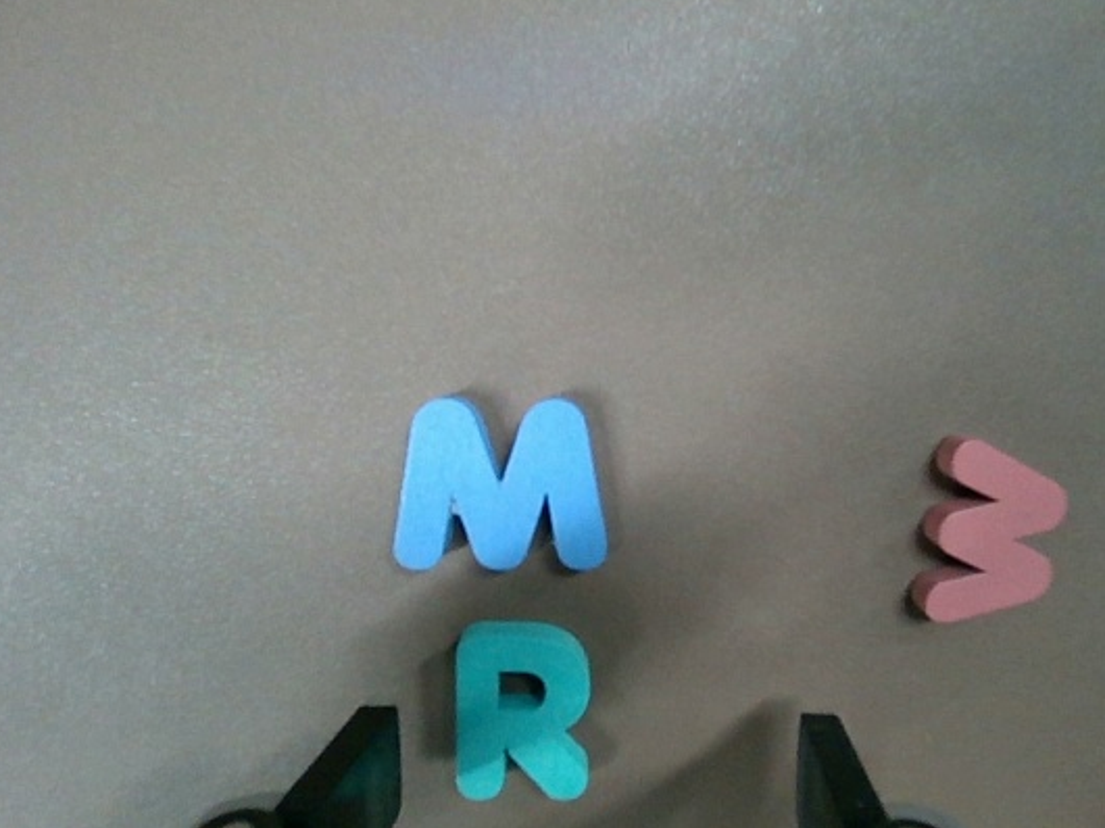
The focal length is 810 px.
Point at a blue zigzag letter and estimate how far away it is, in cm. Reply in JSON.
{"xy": [455, 480], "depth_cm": 14.3}
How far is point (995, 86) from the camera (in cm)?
14.4
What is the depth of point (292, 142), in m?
0.138
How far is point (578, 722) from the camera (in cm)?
16.0
